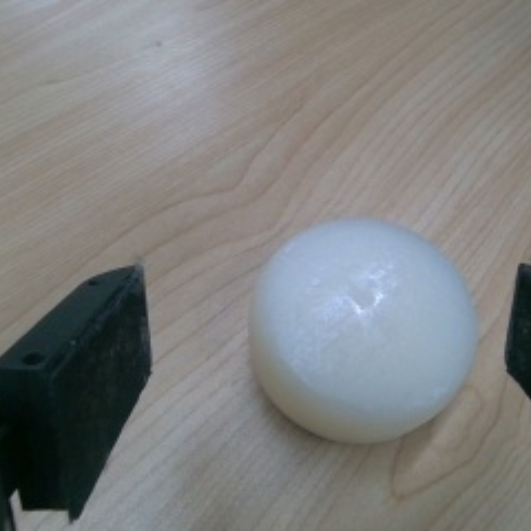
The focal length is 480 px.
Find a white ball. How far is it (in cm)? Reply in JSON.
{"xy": [366, 317], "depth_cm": 13.0}
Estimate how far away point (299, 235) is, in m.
0.146
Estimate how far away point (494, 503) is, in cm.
14.1
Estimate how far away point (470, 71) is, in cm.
24.1
